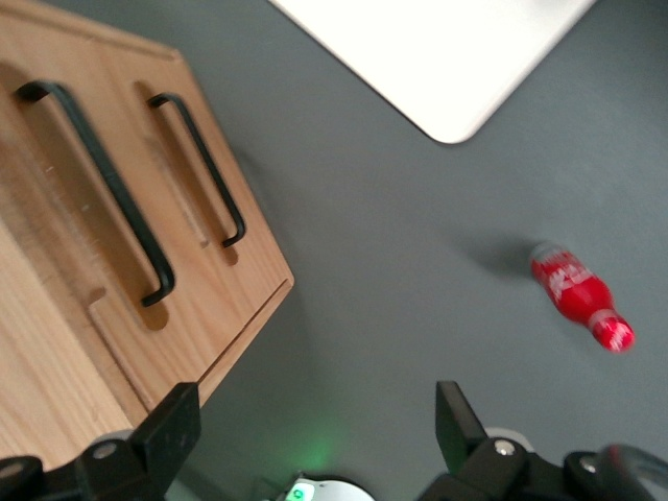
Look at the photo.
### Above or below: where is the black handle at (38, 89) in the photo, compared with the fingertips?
above

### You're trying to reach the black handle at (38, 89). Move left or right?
left

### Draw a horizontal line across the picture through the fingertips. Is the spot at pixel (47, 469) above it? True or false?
false

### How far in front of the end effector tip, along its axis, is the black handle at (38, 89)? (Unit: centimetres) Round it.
approx. 13 cm

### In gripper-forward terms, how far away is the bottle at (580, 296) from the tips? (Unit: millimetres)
approx. 250 mm

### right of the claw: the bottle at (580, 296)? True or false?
true

